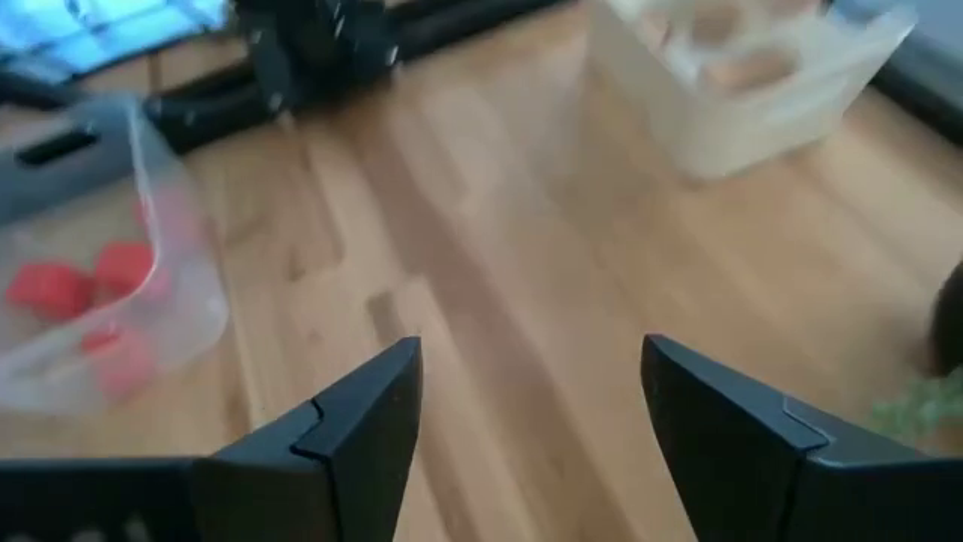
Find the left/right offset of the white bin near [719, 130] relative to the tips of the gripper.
It's 130 millimetres to the right.

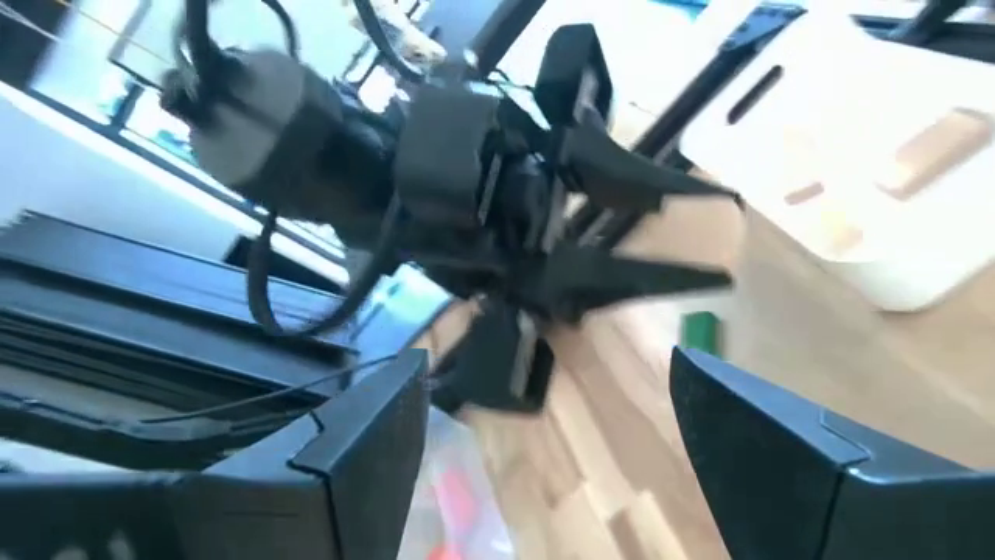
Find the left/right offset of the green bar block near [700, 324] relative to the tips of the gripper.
It's 139 millimetres to the right.

